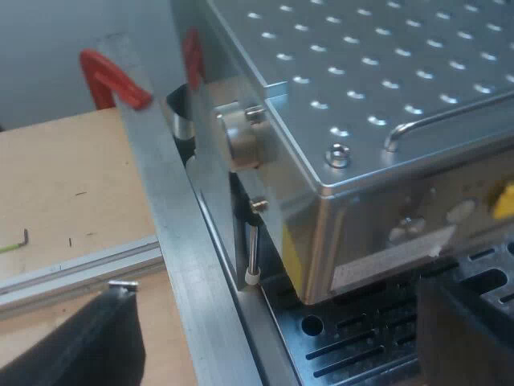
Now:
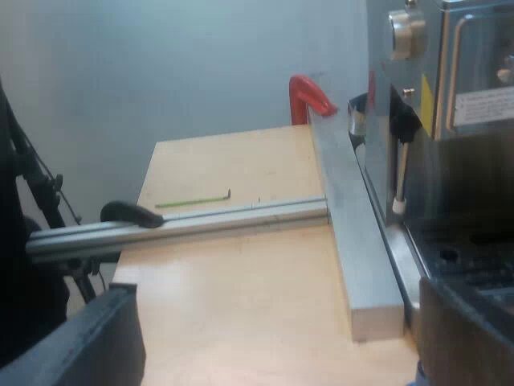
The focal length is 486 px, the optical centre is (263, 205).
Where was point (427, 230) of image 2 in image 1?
[285, 290]
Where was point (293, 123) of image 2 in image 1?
[97, 107]
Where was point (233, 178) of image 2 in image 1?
[27, 209]
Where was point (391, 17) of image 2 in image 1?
[222, 117]
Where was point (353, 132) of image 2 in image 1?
[178, 134]
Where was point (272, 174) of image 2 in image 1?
[82, 197]
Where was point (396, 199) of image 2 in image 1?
[248, 272]
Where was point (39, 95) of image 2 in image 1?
out of view
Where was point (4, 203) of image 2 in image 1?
out of view
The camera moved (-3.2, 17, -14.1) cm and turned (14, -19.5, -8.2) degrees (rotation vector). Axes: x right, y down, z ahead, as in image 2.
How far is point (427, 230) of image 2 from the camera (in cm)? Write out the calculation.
Same point in image 1: (285, 290)
Lens distortion: small
With the camera's turn undone = (285, 290) rotated by (-14, 19.5, 8.2) degrees = (445, 449)
Disparity in y = 449 − 230 = 219 px
Pixels from centre = 449 − 205 = 244 px
Depth = (focal length × move down − pixels from centre × move ahead) ÷ disparity = (486 × 17 − 244 × (-14.1)) ÷ 219 = (8262 − (-3440.4)) ÷ 219 = 11702.4 ÷ 219 = 53.4 cm
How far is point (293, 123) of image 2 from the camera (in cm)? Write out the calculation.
Same point in image 1: (97, 107)
Lens distortion: small
With the camera's turn undone = (97, 107) rotated by (-14, 19.5, 8.2) degrees = (276, 220)
Disparity in y = 220 − 123 = 97 px
Pixels from centre = 220 − 205 = 15 px
Depth = (focal length × move down − pixels from centre × move ahead) ÷ disparity = (486 × 17 − 15 × (-14.1)) ÷ 97 = (8262 − (-211.5)) ÷ 97 = 8473.5 ÷ 97 = 87.4 cm
